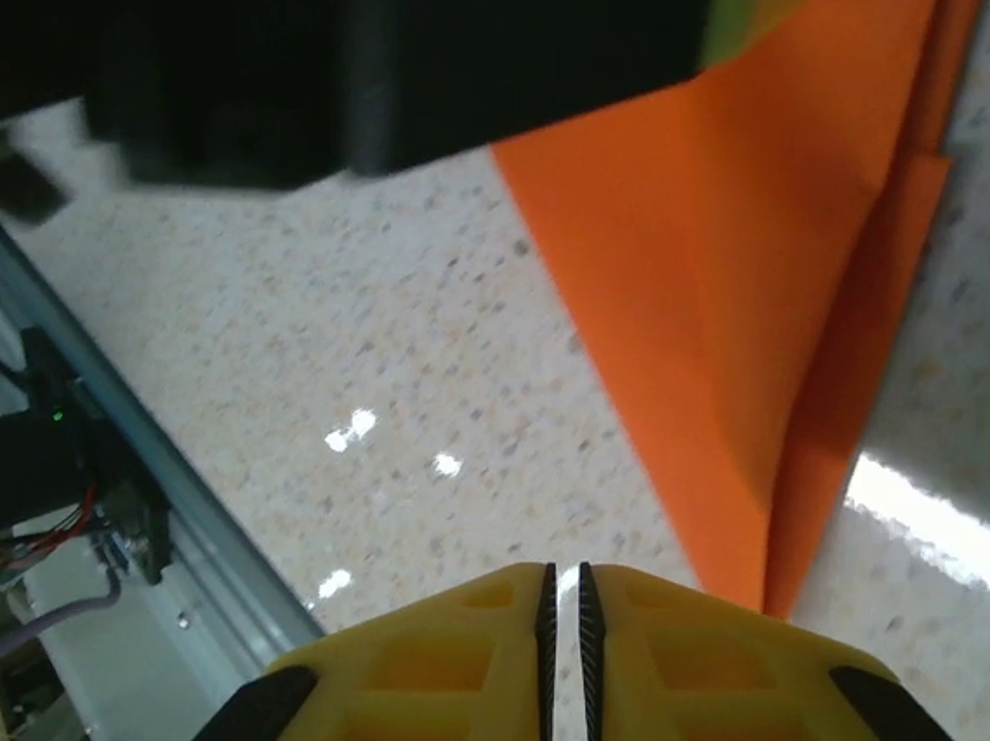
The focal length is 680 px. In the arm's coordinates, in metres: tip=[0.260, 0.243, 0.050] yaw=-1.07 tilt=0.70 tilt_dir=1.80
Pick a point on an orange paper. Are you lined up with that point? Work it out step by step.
Orange paper: at (732, 219)
Going straight down, the gripper lands at: (721, 475)
Offset right in the image ≈ 0.000 m
Offset up in the image ≈ 0.048 m
Image right, in the arm's axes = (cos(yaw), sin(yaw)) = (cos(-1.07), sin(-1.07)) = (0.480, -0.877)
Image up, in the arm's axes = (-sin(yaw), cos(yaw)) = (0.877, 0.480)
Move = offset right × image right + offset up × image up = 0.000 × (0.480, -0.877) + 0.048 × (0.877, 0.480) = (0.042, 0.023) m
Goal = tip + move = (0.260, 0.243) + (0.042, 0.023) = (0.302, 0.266) m
Distance to move = √(0.042² + 0.023²) = 0.048 m
Lined up (within 0.02 m)? 0.048 ≥ 0.02, so no
